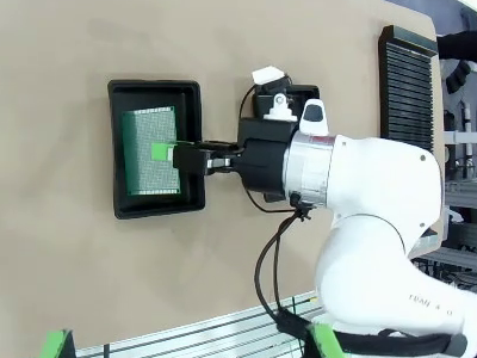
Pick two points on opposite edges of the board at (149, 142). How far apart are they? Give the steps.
Real size ≈ 12.4 cm
Edges: (147, 109), (153, 194)
Size in pixels = √((153 - 147)² + (194 - 109)²) = 85 px
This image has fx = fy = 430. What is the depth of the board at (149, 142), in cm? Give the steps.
Distance from the camera = focal length · real size / size in pixels = 430 · 12.4 / 85 = 62.7 cm
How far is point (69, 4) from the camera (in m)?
0.544
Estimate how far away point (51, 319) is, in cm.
58.3
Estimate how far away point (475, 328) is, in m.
0.377
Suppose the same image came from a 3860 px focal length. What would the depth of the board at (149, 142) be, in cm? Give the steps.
Distance from the camera = focal length · real size / size in pixels = 3860 · 12.4 / 85 = 563.1 cm
